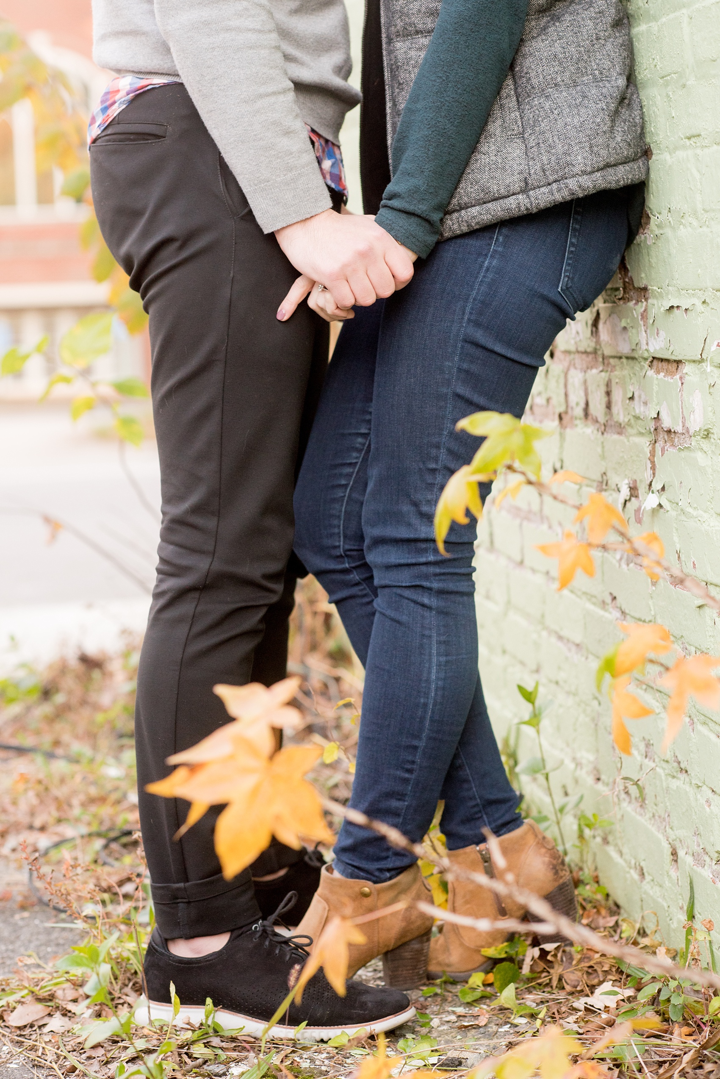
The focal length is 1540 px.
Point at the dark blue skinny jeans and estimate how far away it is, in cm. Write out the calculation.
Position in the image: (397, 498)
Edge pixels: (370, 876), (484, 229)
Span in pixels = sqrt((484 - 370)**2 + (876 - 229)**2) = 657 px
True span ~ 72.0 cm
Depth = focal length * true span / span in pixels = 1540 * 72.0 / 657 = 168.8 cm
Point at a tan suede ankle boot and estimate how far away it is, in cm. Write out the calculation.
Position in the image: (484, 902)
Edge pixels: (427, 975), (551, 839)
Span in pixels = sqrt((551 - 427)**2 + (975 - 839)**2) = 184 px
True span ~ 21.4 cm
Depth = focal length * true span / span in pixels = 1540 * 21.4 / 184 = 179.1 cm
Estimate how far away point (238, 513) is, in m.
1.672
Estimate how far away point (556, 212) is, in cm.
165.6
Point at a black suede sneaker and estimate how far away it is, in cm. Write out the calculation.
Position in the image: (262, 989)
Edge pixels: (146, 972), (414, 1011)
Span in pixels = sqrt((414 - 146)**2 + (1011 - 972)**2) = 271 px
True span ~ 29.8 cm
Depth = focal length * true span / span in pixels = 1540 * 29.8 / 271 = 169.3 cm
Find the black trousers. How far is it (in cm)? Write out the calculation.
Position in the image: (207, 460)
Edge pixels: (175, 84), (214, 932)
Span in pixels = sqrt((214 - 175)**2 + (932 - 84)**2) = 849 px
True span ~ 91.9 cm
Depth = focal length * true span / span in pixels = 1540 * 91.9 / 849 = 166.7 cm
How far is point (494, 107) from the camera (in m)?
1.652
